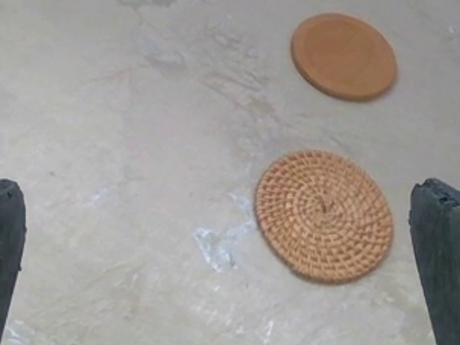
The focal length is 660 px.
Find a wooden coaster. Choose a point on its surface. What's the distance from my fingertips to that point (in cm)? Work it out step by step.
Where the fingertips would meet: at (217, 191), depth: about 15.0 cm
Wooden coaster: at (342, 53), depth: about 54.8 cm
Forward = object depth - fingertip depth = 54.8 - 15.0 = 39.8 cm
Right of the fingertips: about 10.0 cm
Down from the fingertips: about -7.4 cm
Total distance = sqrt(forward^2 + right^2 + down^2) = sqrt(39.8^2 + 10.0^2 + (-7.4)^2) = 41.7 cm
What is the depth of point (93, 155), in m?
0.452
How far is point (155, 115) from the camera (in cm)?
48.0
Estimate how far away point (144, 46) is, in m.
0.517
